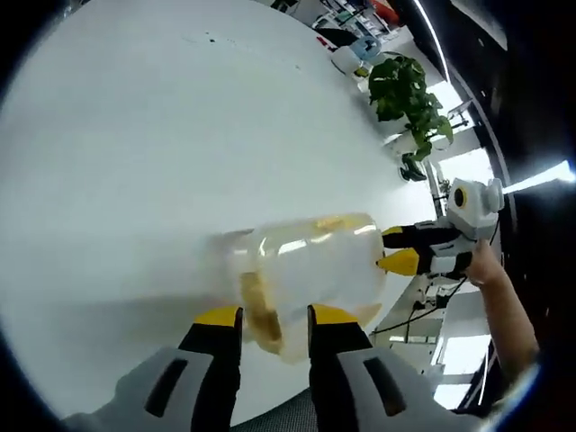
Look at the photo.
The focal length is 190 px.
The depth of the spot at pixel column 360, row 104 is 51.6 centimeters.
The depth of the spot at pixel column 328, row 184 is 29.2 centimeters.
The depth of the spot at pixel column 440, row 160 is 314.2 centimeters.
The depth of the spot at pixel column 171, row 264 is 13.9 centimeters.
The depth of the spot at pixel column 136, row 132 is 13.3 centimeters.
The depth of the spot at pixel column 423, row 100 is 36.2 centimeters.
